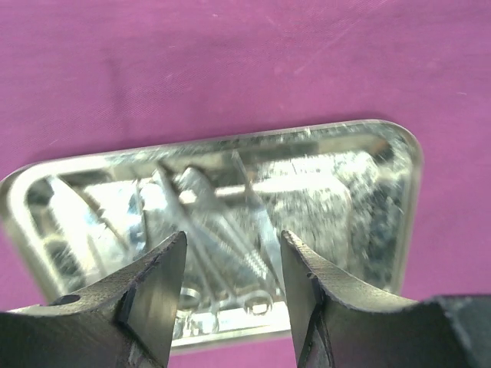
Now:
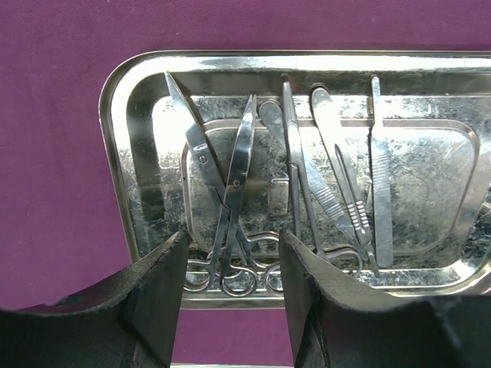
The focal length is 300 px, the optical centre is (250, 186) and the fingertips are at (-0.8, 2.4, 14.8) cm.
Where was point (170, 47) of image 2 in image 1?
[50, 154]
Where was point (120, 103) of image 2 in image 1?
[19, 202]
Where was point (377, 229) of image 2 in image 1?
[276, 271]
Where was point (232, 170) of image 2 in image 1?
[132, 241]
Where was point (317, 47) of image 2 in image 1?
[177, 138]
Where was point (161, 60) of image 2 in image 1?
[45, 165]
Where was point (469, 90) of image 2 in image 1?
[323, 149]
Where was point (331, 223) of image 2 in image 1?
[235, 271]
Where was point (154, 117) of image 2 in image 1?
[54, 208]
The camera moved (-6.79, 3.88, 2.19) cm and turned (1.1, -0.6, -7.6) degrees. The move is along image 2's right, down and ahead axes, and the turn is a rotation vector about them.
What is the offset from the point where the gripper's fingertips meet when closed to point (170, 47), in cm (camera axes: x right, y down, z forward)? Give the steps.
Match in image 1: (50, 154)
Lens distortion: small
With the camera's turn undone = (50, 154) rotated by (-1.1, 0.6, 7.6) degrees = (61, 134)
Parallax in x = 61 - 170 = -109 px
Pixels from centre = 61 - 250 = -189 px
Depth = (focal length · move right - pixels from centre · move ahead) / parallax = (300 · (-6.79) - (-189) · 2.19) / (-109) = (-2037 - (-413.91)) / (-109) = -1623.09 / (-109) = 14.9 cm
Right of the camera = (x - centre x) · depth / focal length = (170 - 250) · 14.9 / 300 = -4.0 cm
Down from the camera = (y - centre y) · depth / focal length = (47 - 186) · 14.9 / 300 = -6.9 cm
From the fingertips = (right, down, depth) - fingertips = (-4.0, -6.9, 14.9) - (-0.8, 2.4, 14.8) = (-3.2, -9.3, 0.1) cm
Would closing now pinch that exact spot? no
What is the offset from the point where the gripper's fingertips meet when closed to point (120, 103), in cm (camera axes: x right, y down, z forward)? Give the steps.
Match in image 1: (19, 202)
Lens distortion: small
With the camera's turn undone = (19, 202) rotated by (-1.1, 0.6, 7.6) degrees = (23, 177)
Parallax in x = 23 - 120 = -97 px
Pixels from centre = 23 - 250 = -227 px
Depth = (focal length · move right - pixels from centre · move ahead) / parallax = (300 · (-6.79) - (-227) · 2.19) / (-97) = (-2037 - (-497.13)) / (-97) = -1539.87 / (-97) = 15.9 cm
Right of the camera = (x - centre x) · depth / focal length = (120 - 250) · 15.9 / 300 = -6.9 cm
Down from the camera = (y - centre y) · depth / focal length = (103 - 186) · 15.9 / 300 = -4.4 cm
From the fingertips = (right, down, depth) - fingertips = (-6.9, -4.4, 15.9) - (-0.8, 2.4, 14.8) = (-6.1, -6.8, 1.1) cm
Would closing now pinch that exact spot? no
